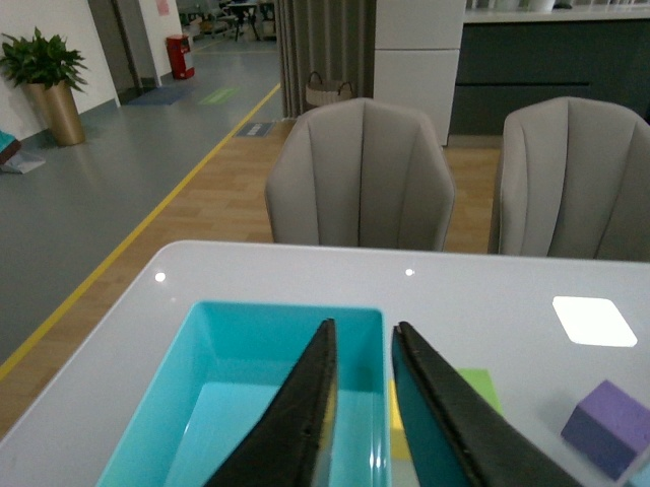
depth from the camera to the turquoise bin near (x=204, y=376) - 0.524 m
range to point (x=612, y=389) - 0.426 m
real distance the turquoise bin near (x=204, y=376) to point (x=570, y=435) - 0.434 m
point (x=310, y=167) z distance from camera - 0.976 m
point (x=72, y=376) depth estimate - 0.554 m
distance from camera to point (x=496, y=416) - 0.068 m
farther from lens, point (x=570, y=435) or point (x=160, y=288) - Point (x=160, y=288)
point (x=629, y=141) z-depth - 0.914 m
